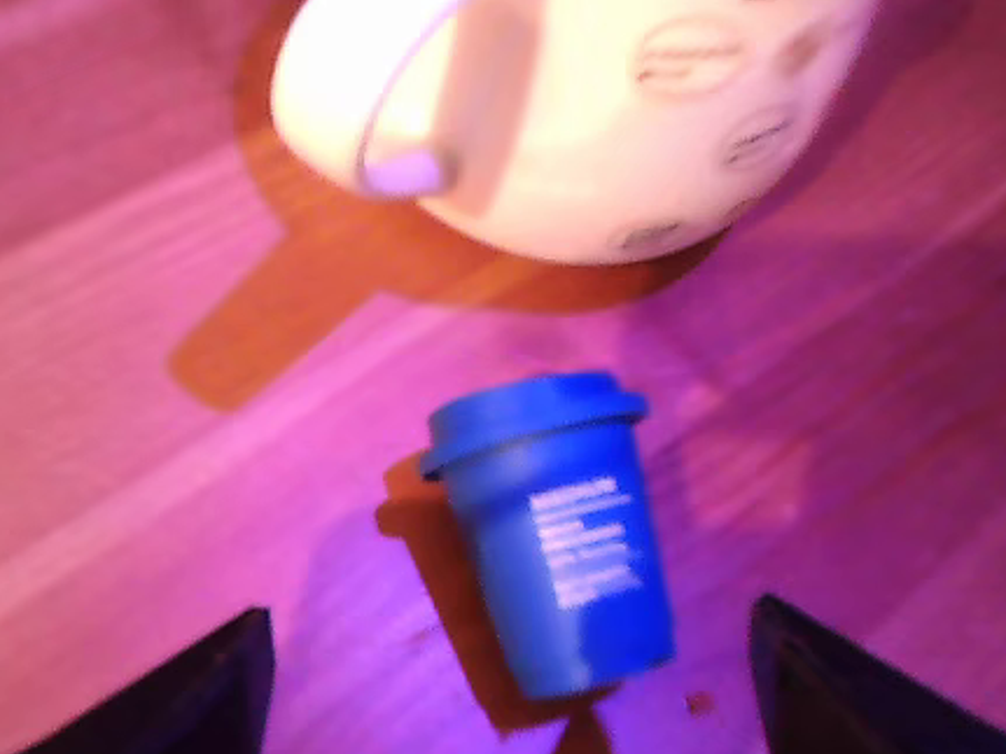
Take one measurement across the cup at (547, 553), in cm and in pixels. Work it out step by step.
True size ≈ 4.3 cm
Endpoints: (526, 380), (564, 693)
Apparent size = √((564 - 526)² + (693 - 380)²) = 315 px
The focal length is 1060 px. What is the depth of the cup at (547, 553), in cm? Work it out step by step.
Distance from the camera = focal length · true size / apparent size = 1060 · 4.3 / 315 = 14.5 cm
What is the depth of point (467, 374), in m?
0.19
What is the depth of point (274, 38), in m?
0.21
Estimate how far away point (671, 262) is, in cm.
20.5
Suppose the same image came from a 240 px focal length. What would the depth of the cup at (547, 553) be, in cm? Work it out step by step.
Distance from the camera = focal length · true size / apparent size = 240 · 4.3 / 315 = 3.3 cm
